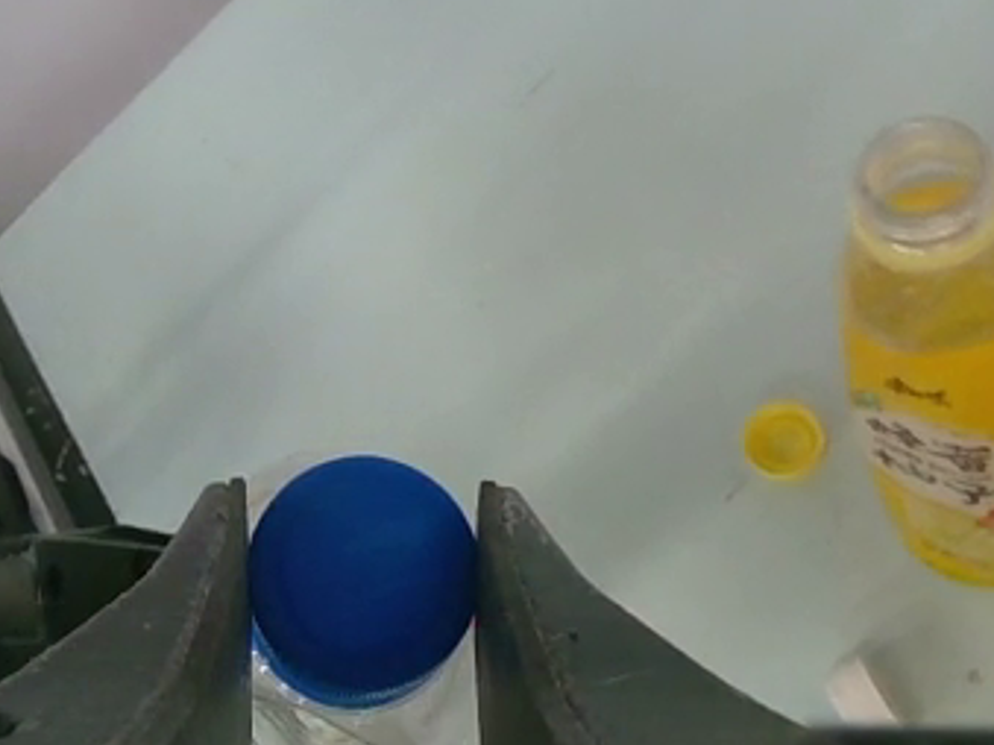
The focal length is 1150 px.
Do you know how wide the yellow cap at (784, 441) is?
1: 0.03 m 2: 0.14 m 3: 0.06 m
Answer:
1
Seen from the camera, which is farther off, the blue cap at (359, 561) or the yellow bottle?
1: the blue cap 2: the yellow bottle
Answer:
2
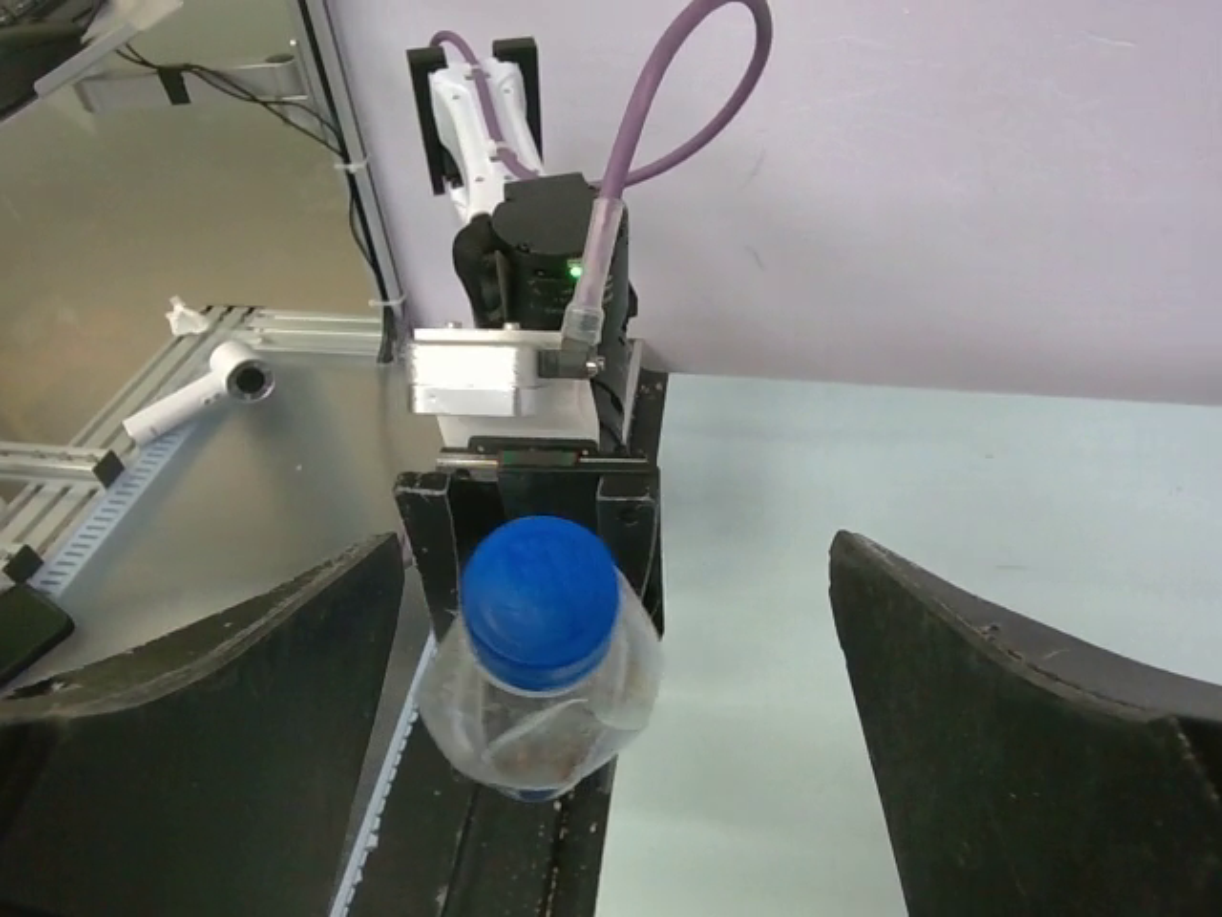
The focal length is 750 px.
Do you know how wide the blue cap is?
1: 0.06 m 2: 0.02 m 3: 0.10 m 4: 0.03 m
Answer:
4
